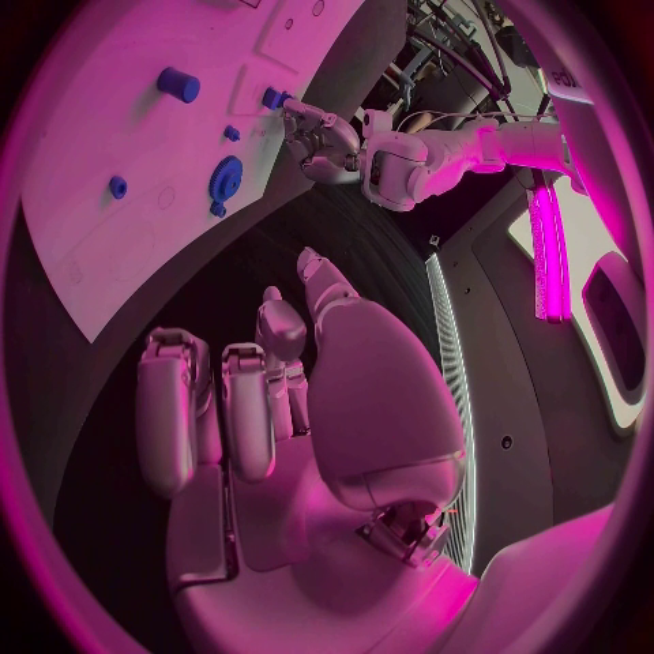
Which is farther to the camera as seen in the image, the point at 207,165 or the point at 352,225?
the point at 352,225

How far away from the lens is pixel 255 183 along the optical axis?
0.306 m

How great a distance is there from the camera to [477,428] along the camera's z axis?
0.943 metres

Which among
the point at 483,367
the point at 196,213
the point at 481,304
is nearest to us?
the point at 196,213

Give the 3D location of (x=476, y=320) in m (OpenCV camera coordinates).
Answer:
(1.437, -0.047, 1.354)

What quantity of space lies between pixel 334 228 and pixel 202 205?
119.2cm

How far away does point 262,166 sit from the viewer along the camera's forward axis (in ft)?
0.944

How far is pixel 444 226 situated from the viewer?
7.256 feet

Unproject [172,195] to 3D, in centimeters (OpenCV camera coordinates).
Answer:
(-17.0, -12.0, 14.7)

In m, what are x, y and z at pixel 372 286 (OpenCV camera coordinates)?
(0.368, -0.233, 1.285)

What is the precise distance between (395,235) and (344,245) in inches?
54.15

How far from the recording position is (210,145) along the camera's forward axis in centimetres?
15.2

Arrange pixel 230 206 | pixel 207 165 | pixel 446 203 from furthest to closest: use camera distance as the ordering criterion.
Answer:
1. pixel 446 203
2. pixel 230 206
3. pixel 207 165

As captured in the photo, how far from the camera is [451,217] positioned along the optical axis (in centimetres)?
210.1

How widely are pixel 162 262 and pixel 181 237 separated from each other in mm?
39

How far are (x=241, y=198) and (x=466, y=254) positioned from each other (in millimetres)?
2539

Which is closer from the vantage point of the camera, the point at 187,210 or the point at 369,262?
the point at 187,210

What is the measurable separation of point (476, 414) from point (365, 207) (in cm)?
197.0

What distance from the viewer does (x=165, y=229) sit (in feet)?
0.547

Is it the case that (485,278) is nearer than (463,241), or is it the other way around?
(485,278)

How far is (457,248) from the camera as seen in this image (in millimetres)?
2017

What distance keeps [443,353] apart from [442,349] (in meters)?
0.049

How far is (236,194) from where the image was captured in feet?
0.899
